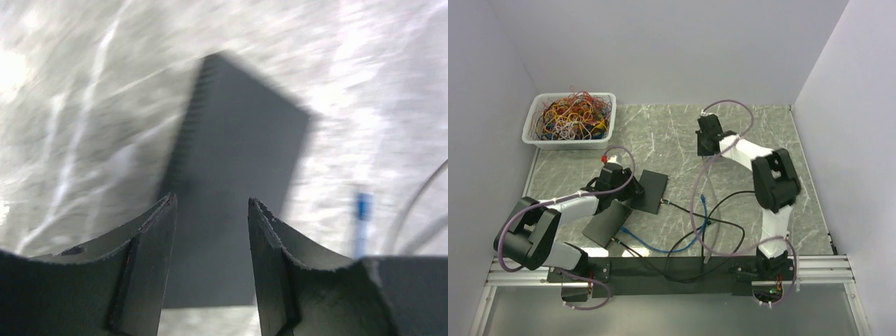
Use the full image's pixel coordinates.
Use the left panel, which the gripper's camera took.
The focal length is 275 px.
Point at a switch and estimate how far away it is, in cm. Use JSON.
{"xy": [241, 182], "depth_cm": 18.3}
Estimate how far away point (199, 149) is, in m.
0.16
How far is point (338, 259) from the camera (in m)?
0.07
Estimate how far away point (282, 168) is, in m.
0.20
